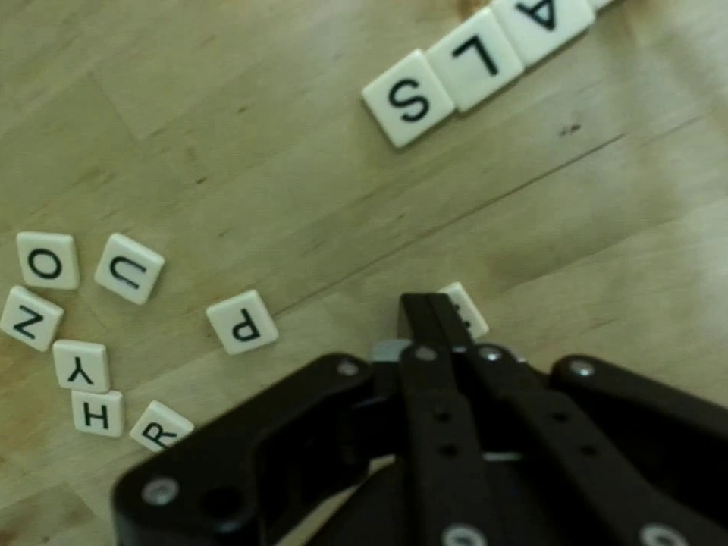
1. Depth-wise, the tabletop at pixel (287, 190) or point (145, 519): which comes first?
Point (145, 519)
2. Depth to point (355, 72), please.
0.152 metres
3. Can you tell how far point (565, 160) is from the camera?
0.158 metres
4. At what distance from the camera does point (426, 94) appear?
0.148 metres
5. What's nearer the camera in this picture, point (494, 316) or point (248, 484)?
Point (248, 484)
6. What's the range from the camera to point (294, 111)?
0.157 metres
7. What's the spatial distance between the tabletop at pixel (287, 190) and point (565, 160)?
0.079 metres
